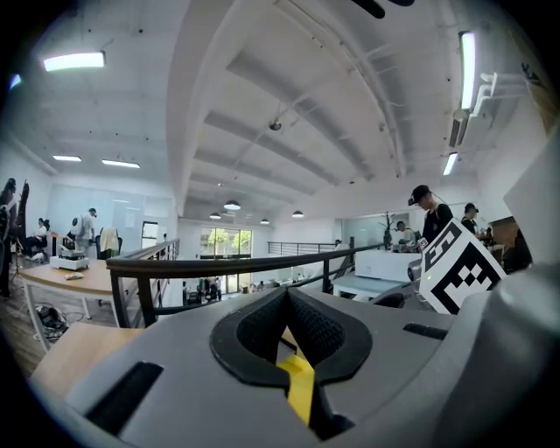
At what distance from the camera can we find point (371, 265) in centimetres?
109.9

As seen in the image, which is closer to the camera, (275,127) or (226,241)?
(275,127)

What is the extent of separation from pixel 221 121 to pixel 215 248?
536.5 cm

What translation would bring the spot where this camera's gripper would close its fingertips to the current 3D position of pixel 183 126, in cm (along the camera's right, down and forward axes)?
(-95.3, -97.8, 81.1)

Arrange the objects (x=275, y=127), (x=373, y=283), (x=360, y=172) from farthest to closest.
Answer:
(x=360, y=172), (x=275, y=127), (x=373, y=283)

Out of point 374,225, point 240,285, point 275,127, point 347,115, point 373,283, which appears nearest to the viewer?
point 373,283

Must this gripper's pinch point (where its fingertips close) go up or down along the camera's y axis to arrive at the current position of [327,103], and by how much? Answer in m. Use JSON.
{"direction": "up", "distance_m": 2.323}

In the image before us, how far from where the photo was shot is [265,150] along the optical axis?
11.701 ft

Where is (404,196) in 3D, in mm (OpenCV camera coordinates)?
(4426, -955, 3719)

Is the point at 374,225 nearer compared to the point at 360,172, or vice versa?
the point at 360,172

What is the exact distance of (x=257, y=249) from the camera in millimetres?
6764

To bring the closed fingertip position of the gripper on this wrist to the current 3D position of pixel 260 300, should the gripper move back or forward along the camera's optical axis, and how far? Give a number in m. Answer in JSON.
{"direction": "back", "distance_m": 0.026}

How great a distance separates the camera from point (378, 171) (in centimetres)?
414.0

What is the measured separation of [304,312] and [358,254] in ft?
4.67

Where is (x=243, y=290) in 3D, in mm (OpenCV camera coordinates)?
(-1878, 3297, 5923)

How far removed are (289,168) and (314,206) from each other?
238.6cm

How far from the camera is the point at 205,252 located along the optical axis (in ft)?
18.87

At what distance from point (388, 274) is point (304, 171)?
4486mm

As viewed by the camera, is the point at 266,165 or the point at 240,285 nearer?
the point at 266,165

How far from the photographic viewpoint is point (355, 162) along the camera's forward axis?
11.809ft

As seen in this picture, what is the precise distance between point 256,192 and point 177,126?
479.3 cm

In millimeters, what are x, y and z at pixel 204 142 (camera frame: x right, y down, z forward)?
(-2128, -2212, 2984)

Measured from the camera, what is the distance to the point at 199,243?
5.70 metres

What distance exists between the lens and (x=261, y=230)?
22.927 feet

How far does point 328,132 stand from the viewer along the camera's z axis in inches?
103.77

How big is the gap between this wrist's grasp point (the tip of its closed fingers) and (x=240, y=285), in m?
7.14

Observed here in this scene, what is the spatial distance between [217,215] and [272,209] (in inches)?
121.03
